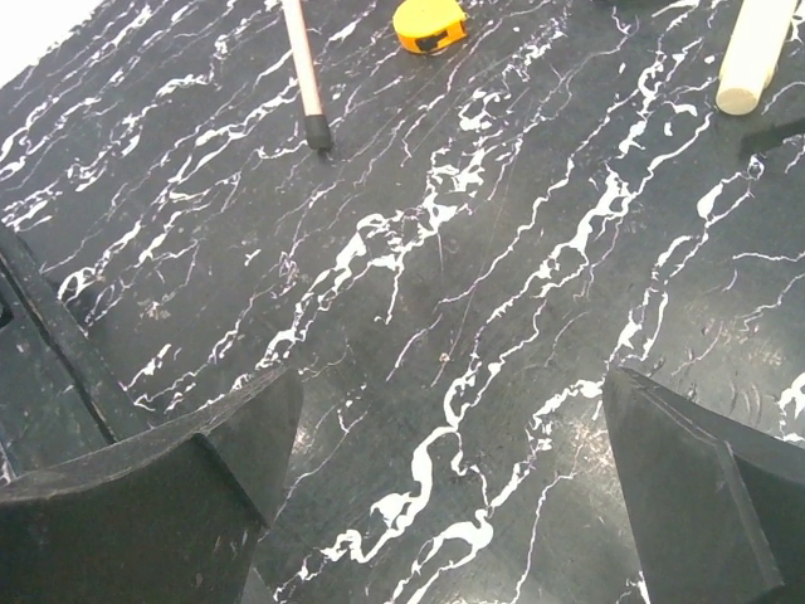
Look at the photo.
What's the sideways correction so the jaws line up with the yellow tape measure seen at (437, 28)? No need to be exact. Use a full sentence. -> The side-to-side move that centers the gripper on the yellow tape measure seen at (437, 28) is 1 cm to the left.
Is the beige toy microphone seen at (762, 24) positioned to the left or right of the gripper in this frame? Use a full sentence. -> With the gripper as reference, the beige toy microphone seen at (762, 24) sits to the right.
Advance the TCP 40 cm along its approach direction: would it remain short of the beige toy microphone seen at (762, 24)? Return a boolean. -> False
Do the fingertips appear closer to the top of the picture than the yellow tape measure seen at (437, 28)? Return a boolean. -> False.
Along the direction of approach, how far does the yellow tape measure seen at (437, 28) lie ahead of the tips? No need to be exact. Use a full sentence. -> The fingertips would come level with the yellow tape measure seen at (437, 28) after a forward move of 38 cm.
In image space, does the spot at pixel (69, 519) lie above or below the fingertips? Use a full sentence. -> The spot at pixel (69, 519) appears below the fingertips in the picture.
